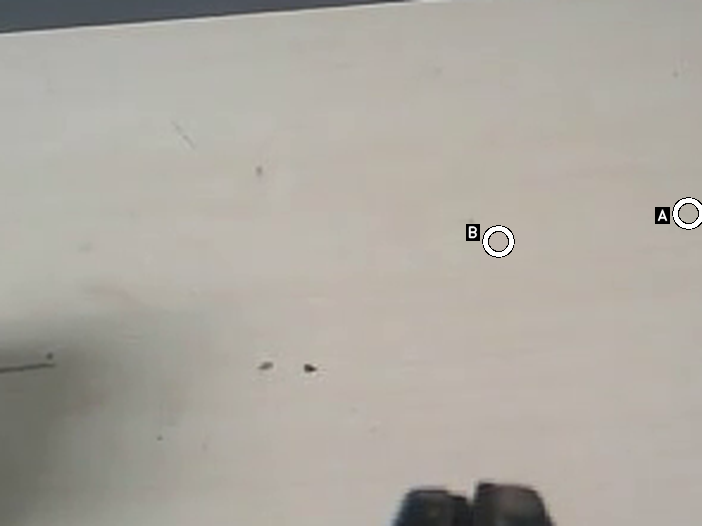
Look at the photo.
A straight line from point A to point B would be 3.1 inches long.
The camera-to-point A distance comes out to 18.1 inches.
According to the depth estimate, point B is 18.2 inches from the camera.
